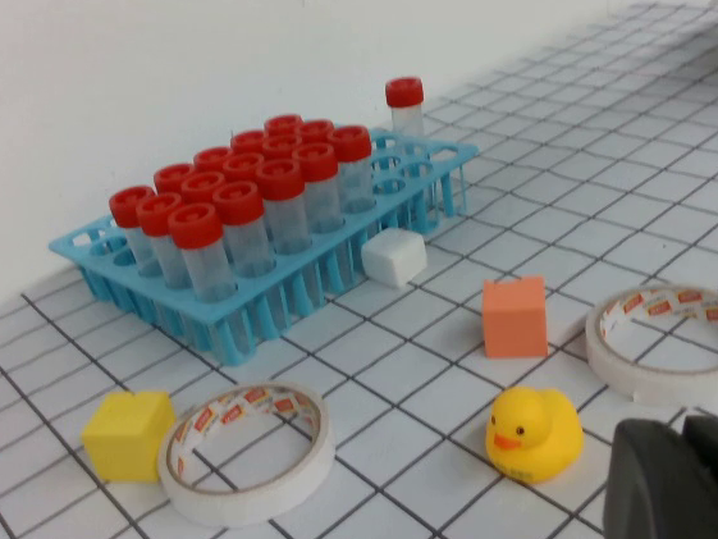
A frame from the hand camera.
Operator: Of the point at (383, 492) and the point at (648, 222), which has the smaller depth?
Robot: the point at (383, 492)
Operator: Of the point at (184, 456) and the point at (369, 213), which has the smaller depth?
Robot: the point at (184, 456)
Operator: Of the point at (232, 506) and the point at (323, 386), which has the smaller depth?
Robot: the point at (232, 506)
